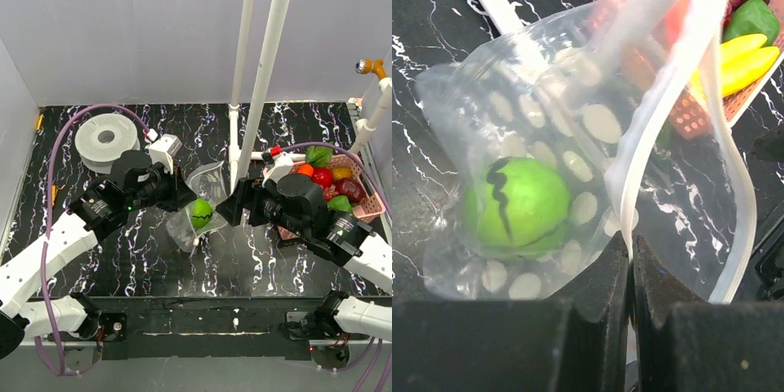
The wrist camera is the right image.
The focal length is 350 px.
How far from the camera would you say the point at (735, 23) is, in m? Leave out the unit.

0.452

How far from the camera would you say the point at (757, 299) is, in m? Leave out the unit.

0.458

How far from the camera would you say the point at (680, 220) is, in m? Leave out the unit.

0.435

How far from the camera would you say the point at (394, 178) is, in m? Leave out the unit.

0.343

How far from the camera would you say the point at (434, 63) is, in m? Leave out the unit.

0.371

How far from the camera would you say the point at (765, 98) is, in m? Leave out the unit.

0.525

